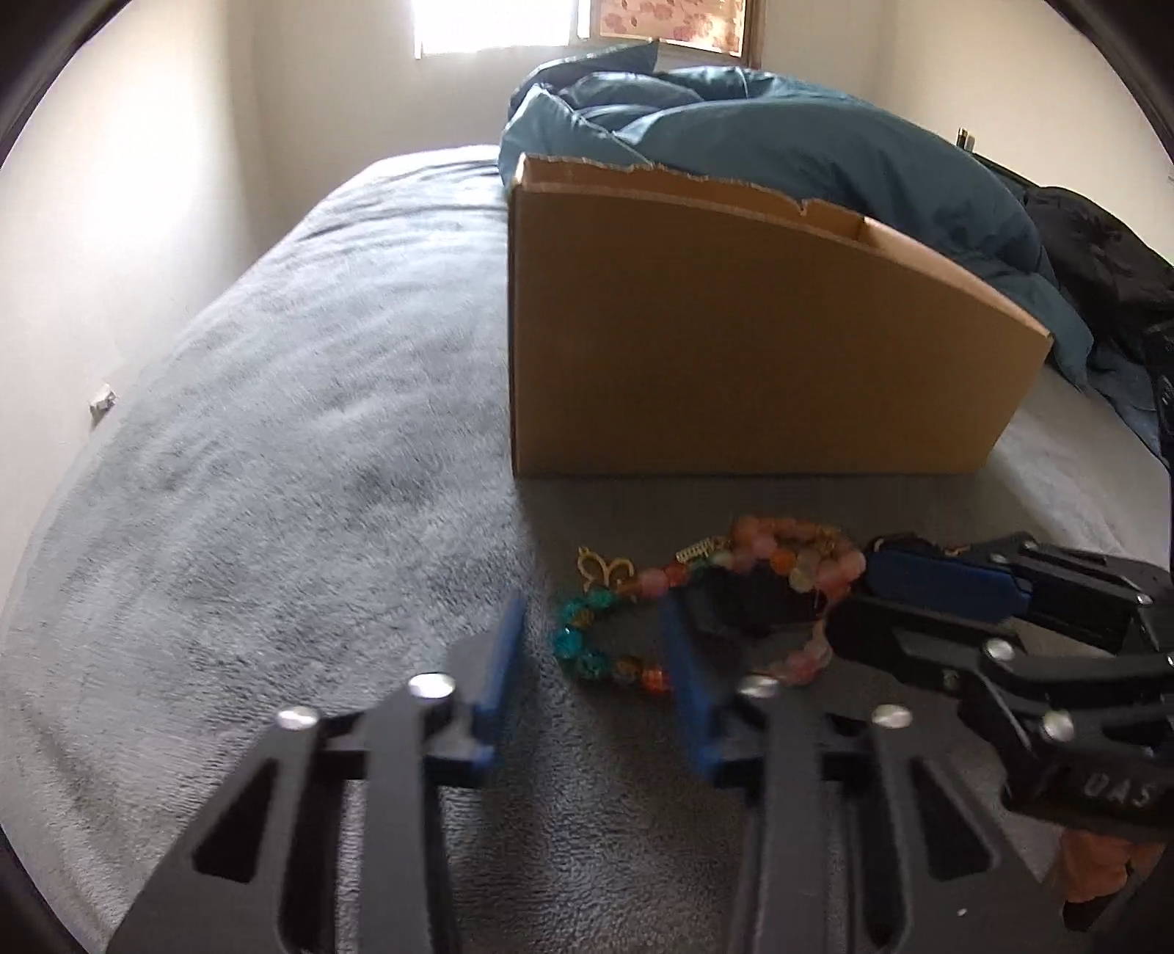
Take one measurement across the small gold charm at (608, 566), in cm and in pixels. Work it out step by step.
Real span ≈ 1.9 cm
Edges: (578, 569), (633, 565)
Span in the image = sqrt((633 - 578)^2 + (569 - 565)^2) = 55 px
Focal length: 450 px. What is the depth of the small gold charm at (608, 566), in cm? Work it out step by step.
Depth = focal length * real span / span in the image = 450 * 1.9 / 55 = 15.5 cm
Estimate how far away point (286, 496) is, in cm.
15.7
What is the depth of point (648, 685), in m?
0.12
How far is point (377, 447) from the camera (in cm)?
18.2
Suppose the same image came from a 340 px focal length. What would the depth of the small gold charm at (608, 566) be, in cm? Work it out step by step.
Depth = focal length * real span / span in the image = 340 * 1.9 / 55 = 11.7 cm
